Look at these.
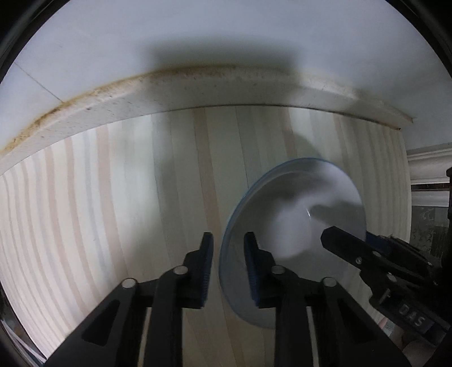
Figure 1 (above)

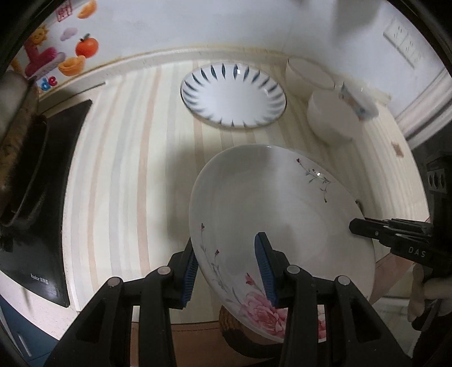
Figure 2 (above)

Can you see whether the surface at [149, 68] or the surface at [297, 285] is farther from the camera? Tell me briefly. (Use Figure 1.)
The surface at [149, 68] lies farther out.
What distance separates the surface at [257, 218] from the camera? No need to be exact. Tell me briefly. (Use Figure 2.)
Approximately 16cm.
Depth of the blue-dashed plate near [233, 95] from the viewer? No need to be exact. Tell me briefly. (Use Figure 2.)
About 33cm.
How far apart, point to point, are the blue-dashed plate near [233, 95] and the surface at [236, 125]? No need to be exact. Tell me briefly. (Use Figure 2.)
Close to 9cm.
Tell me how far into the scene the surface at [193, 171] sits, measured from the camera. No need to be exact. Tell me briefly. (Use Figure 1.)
I'd say 15cm.
